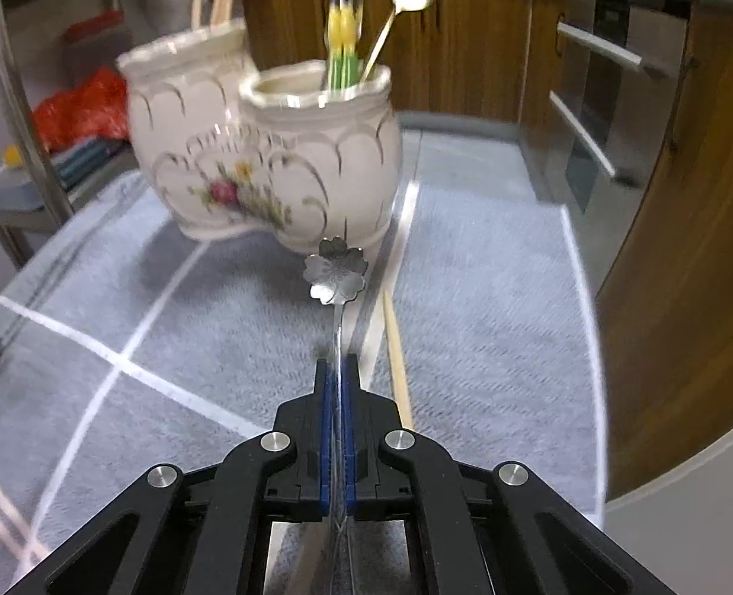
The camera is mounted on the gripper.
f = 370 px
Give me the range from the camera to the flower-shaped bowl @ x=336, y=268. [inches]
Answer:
6 inches
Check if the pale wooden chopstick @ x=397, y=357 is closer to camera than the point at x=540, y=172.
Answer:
yes
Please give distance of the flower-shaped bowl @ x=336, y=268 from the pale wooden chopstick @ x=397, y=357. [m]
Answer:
0.05 metres
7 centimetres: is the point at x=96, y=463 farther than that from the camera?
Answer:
yes
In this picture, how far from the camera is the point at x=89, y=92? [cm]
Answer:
41 centimetres
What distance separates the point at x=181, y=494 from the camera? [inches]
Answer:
2 inches
